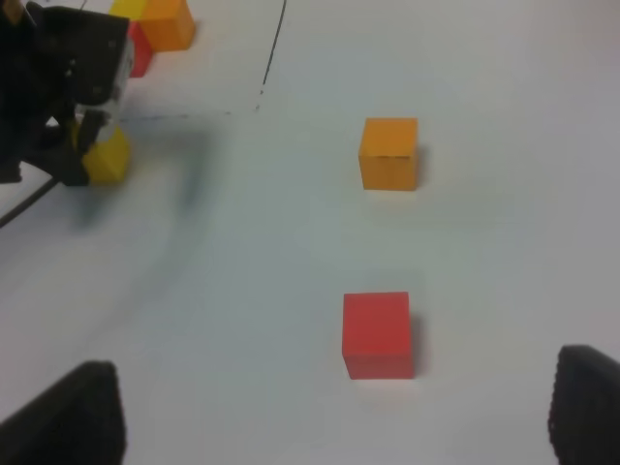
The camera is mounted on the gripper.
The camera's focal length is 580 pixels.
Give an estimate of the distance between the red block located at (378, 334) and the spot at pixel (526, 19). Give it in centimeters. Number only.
38.5
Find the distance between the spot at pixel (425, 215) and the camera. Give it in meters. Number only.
0.444
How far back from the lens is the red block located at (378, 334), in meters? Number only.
0.349
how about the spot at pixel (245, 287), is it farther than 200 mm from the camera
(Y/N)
Y
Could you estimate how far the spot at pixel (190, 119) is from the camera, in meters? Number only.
0.568
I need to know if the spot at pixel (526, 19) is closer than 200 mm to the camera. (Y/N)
N
